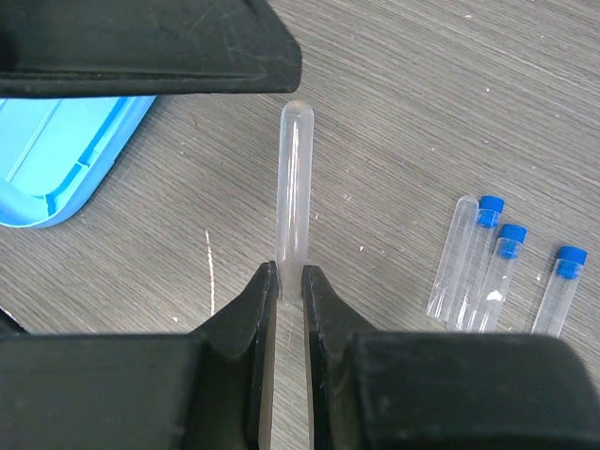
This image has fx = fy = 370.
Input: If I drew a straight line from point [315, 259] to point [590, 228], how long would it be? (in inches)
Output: 6.5 in
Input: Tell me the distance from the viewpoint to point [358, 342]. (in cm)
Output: 4.0 cm
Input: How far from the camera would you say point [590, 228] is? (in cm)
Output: 21.9 cm
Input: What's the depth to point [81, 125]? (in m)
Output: 0.262 m
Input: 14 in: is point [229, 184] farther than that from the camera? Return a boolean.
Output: false
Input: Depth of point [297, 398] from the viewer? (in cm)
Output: 22.3 cm
